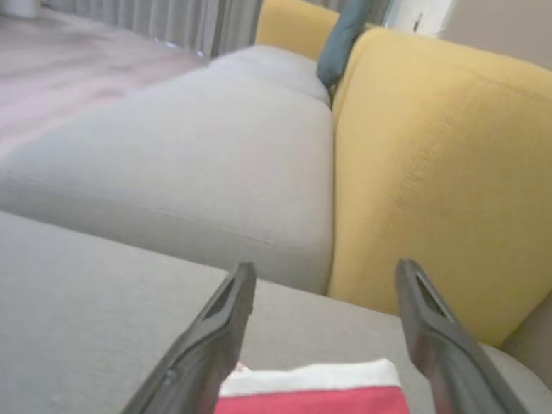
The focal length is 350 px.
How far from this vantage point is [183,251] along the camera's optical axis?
0.557m

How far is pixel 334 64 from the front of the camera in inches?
64.57

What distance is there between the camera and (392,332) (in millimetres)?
405

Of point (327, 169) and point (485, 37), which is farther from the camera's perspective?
point (485, 37)

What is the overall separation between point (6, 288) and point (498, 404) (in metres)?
0.389

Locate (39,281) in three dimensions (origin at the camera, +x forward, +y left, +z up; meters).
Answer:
(0.344, 0.219, -0.070)

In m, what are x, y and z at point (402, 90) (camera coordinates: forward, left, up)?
(0.542, -0.197, 0.181)

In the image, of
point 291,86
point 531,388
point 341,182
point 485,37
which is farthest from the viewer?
point 291,86

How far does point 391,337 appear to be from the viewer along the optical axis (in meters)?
0.395

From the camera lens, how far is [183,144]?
710mm

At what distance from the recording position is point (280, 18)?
258.2cm

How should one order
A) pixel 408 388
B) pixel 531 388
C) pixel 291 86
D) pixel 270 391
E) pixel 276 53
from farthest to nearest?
pixel 276 53, pixel 291 86, pixel 531 388, pixel 408 388, pixel 270 391

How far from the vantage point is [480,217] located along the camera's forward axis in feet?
1.374

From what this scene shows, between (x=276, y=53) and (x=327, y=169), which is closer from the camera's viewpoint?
(x=327, y=169)

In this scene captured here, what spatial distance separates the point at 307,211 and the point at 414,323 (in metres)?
0.574

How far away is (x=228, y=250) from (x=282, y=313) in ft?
0.667

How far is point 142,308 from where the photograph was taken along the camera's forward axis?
339 mm

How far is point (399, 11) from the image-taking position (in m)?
2.664

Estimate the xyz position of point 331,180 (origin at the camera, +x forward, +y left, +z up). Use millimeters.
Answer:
(849, -136, 64)

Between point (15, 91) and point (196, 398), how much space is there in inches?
81.30

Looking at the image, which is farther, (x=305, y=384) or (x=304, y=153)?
(x=304, y=153)

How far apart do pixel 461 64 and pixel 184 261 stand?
42.8cm

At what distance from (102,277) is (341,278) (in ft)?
1.132
